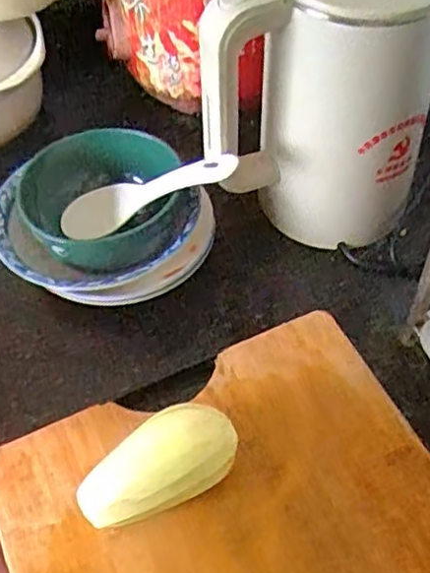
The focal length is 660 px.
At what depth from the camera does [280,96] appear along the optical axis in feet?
1.790

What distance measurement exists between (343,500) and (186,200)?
0.271 m

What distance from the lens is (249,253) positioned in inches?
24.14

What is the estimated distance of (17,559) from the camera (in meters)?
0.459

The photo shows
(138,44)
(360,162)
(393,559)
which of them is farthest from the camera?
(138,44)

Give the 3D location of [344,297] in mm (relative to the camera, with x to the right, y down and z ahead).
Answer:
(123, 11, 618)

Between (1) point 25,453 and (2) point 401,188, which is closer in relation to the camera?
(1) point 25,453

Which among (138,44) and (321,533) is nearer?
(321,533)

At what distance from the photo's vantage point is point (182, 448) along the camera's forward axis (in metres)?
0.433

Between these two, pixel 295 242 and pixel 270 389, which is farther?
pixel 295 242

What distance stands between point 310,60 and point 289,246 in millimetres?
176

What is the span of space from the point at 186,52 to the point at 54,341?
32.3 centimetres

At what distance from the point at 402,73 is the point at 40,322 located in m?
0.365

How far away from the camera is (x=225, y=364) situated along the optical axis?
0.533 metres

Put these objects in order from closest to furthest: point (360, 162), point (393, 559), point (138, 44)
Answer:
point (393, 559)
point (360, 162)
point (138, 44)

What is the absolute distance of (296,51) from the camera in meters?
0.507

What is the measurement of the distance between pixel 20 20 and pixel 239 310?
36.4 cm

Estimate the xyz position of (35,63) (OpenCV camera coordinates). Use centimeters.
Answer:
(-17.9, -22.4, 69.1)

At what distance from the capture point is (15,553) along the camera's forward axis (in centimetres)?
46.4

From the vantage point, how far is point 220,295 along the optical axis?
1.984 feet

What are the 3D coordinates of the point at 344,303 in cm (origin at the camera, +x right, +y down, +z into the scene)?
(12.3, 1.6, 61.7)

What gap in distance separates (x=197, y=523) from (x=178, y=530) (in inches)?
0.53

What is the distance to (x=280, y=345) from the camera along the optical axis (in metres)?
0.545
